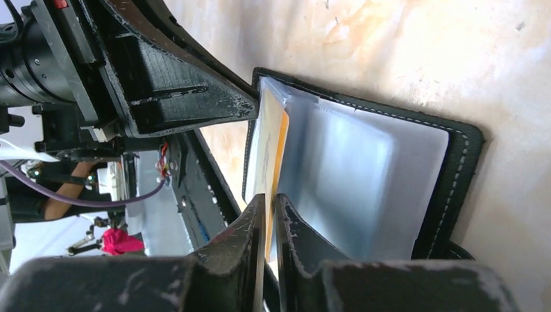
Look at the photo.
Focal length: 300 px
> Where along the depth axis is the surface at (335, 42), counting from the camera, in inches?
5.7 inches
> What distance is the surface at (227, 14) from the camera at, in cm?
25.0 centimeters
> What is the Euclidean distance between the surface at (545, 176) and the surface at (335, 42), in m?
0.100 meters
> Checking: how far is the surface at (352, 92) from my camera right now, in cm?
13.9 centimeters
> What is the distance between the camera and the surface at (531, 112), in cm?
8.2 centimeters
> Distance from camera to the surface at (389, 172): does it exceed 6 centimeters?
yep
